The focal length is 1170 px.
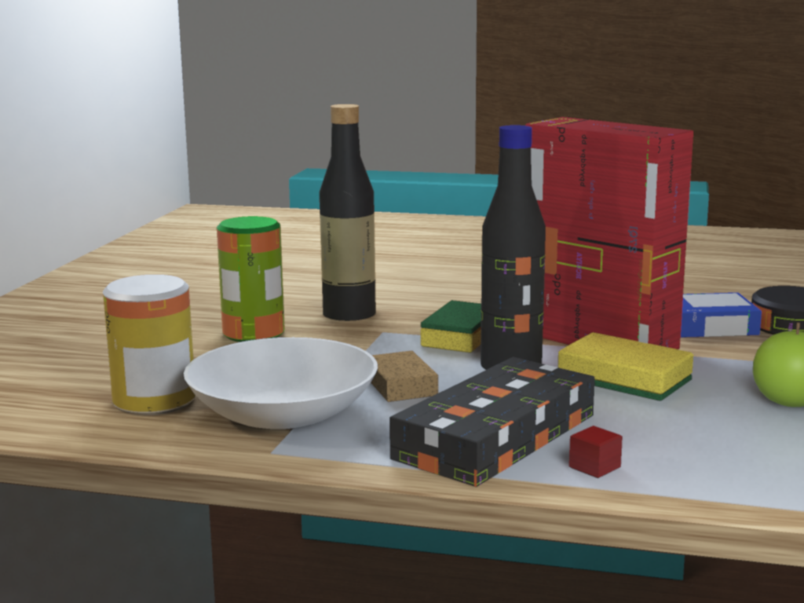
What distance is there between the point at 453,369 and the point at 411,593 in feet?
4.410

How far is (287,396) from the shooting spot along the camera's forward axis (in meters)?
1.049

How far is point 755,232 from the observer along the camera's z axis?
166.7 cm

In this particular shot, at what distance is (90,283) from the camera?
1439 mm

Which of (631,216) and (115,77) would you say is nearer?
(631,216)

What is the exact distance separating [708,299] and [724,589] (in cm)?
130.3

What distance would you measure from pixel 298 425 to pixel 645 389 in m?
0.315

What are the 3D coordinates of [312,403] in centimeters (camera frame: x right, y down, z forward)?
(-7.2, 8.2, 94.2)

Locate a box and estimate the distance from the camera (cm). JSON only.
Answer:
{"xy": [491, 420], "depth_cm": 90.5}

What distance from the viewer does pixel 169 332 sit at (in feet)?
3.299

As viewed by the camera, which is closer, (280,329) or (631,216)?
(631,216)

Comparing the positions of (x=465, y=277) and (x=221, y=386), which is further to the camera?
(x=465, y=277)

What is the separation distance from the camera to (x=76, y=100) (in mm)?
1531

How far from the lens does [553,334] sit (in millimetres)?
1202

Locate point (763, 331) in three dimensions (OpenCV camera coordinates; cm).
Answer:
(38.1, 3.2, 122.9)

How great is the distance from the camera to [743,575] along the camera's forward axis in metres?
2.418

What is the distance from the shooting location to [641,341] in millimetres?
1129

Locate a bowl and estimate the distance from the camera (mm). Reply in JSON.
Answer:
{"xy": [281, 380], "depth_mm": 1073}

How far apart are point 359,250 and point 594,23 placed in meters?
4.713
